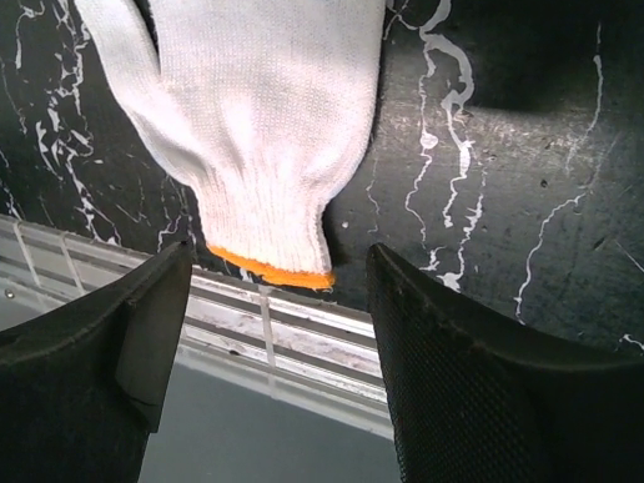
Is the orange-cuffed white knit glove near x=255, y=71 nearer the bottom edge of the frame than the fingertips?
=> no
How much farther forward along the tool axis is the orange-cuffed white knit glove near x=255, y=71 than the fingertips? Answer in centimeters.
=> 9.0 cm
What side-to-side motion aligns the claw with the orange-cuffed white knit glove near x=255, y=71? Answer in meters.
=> 0.011 m to the left
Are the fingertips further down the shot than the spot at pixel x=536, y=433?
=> no
